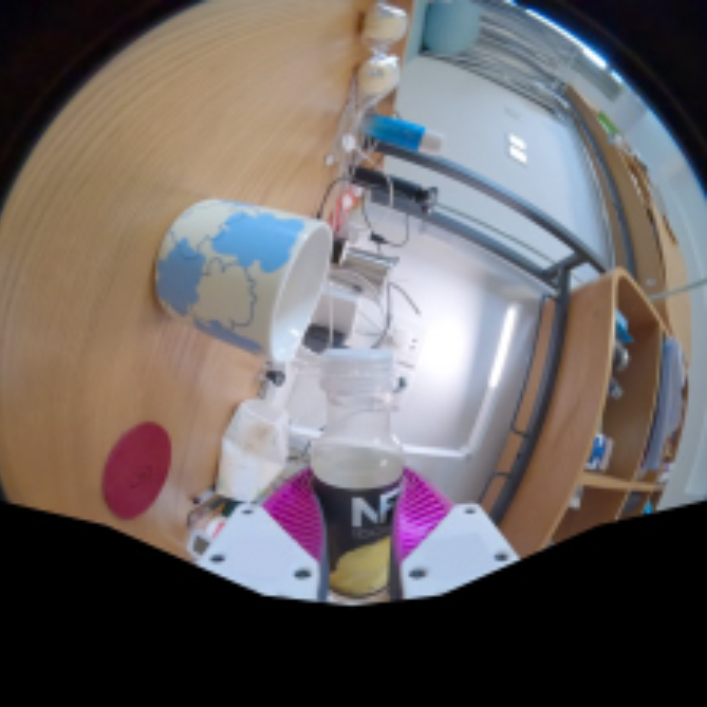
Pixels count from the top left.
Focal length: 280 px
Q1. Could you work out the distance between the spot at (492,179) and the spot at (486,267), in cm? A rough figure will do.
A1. 34

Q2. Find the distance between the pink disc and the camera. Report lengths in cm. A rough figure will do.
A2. 14

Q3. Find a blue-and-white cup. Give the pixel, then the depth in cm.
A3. (239,271), 11 cm

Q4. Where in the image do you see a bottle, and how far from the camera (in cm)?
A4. (359,502), 10 cm

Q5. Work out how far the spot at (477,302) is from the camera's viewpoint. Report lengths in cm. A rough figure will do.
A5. 59

